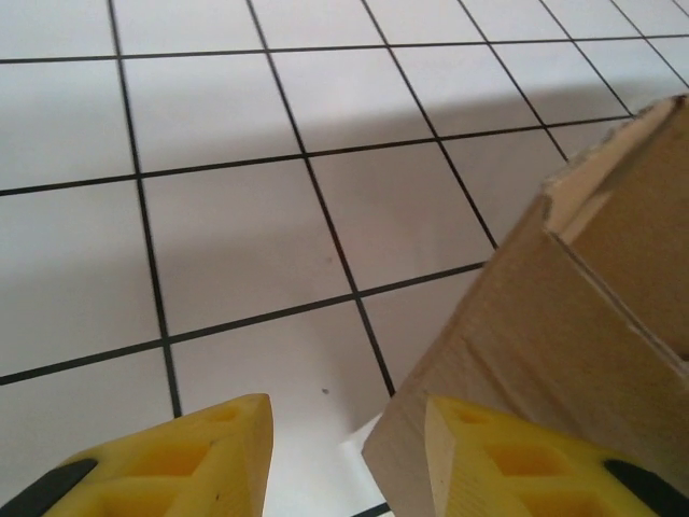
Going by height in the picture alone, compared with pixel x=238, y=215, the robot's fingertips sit lower.
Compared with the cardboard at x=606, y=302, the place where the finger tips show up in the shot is lower.
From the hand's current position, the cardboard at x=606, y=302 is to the right.
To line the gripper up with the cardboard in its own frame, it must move 1.5 in up.
